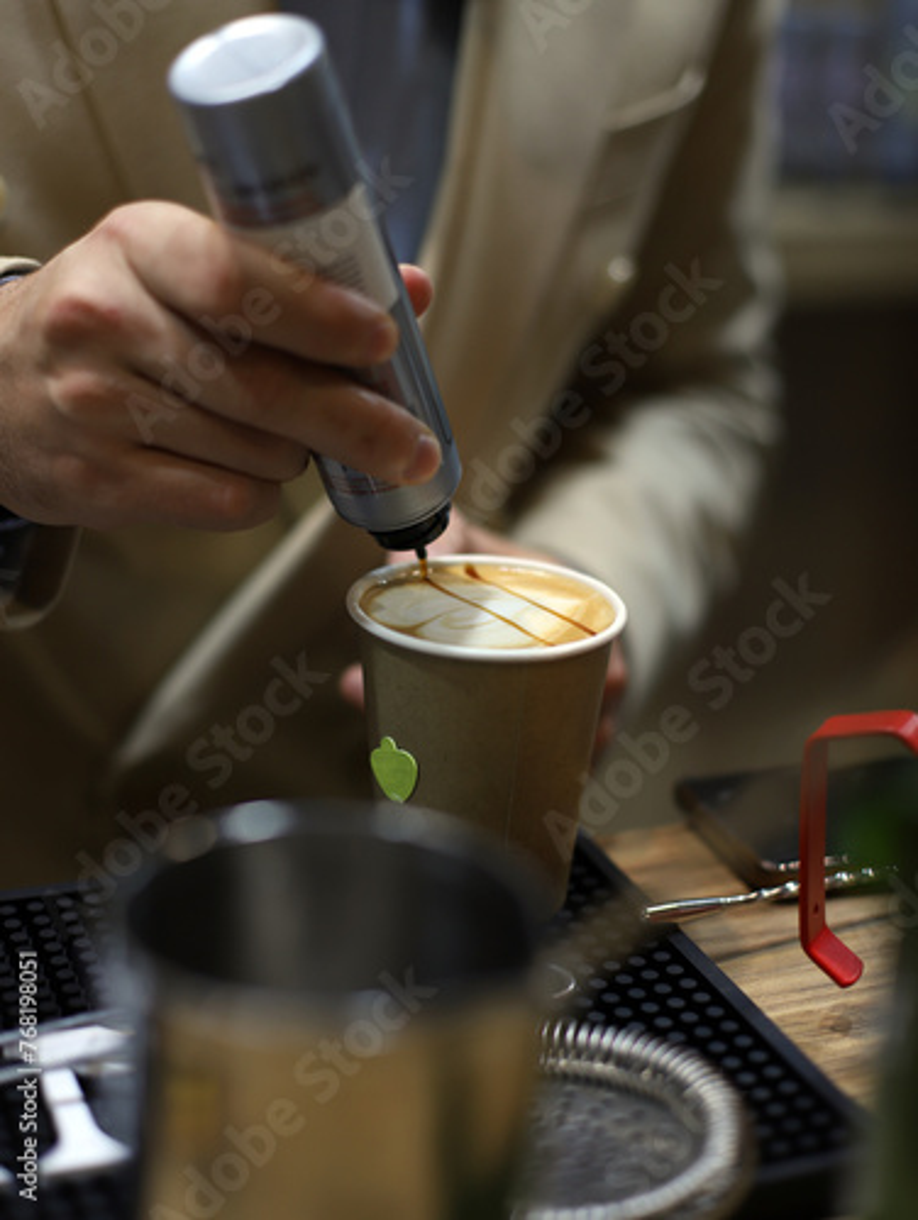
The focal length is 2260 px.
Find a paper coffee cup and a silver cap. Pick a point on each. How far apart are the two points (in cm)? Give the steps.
Paper coffee cup: pixel (487, 694), depth ≈ 71.9 cm
Silver cap: pixel (267, 115), depth ≈ 63.0 cm
Difference across the image ≈ 17.6 cm
Depth difference = 71.9 - 63.0 = 8.9 cm
Distance = √(difference across the image² + depth difference²) = √(17.6² + 8.9²) = 19.7 cm
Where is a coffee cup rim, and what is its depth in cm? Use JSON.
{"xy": [477, 650], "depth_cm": 71.6}
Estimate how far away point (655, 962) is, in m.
0.725
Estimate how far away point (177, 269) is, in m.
0.687
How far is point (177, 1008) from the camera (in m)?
0.518
